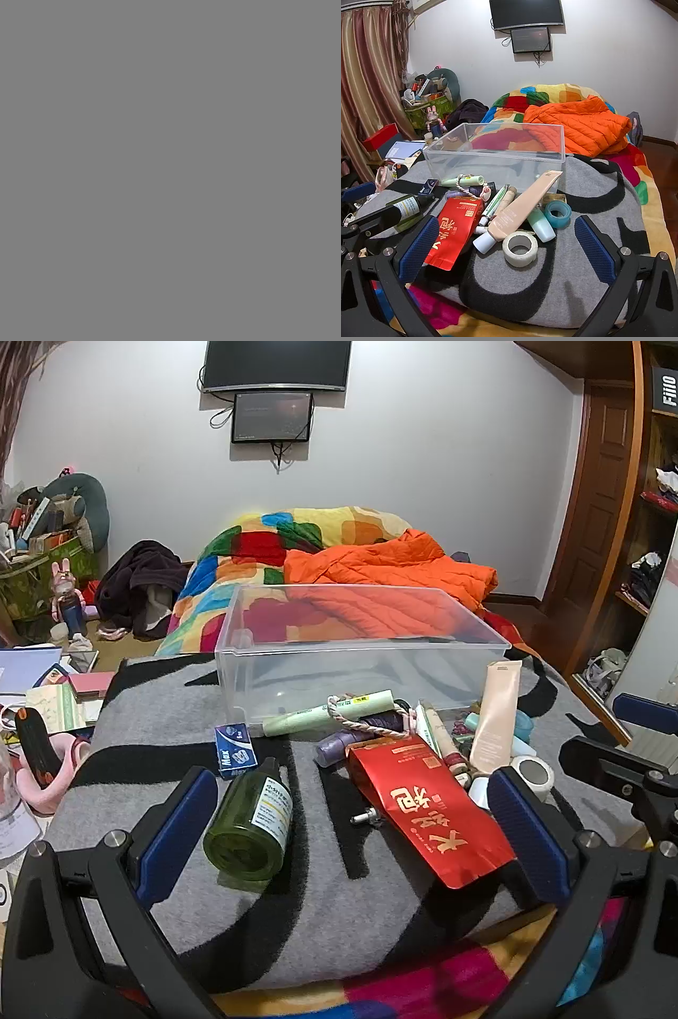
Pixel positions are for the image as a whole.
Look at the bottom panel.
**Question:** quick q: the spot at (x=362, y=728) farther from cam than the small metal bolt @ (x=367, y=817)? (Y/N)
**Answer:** Y

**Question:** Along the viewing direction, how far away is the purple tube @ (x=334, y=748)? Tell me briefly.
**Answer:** About 232mm from the camera.

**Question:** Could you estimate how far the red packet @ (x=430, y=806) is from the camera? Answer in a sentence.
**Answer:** The camera is 181mm from the red packet @ (x=430, y=806).

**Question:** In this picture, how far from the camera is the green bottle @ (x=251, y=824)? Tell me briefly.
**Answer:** Close to 139mm.

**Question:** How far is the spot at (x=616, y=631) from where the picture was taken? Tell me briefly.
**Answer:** Estimated at 1231mm.

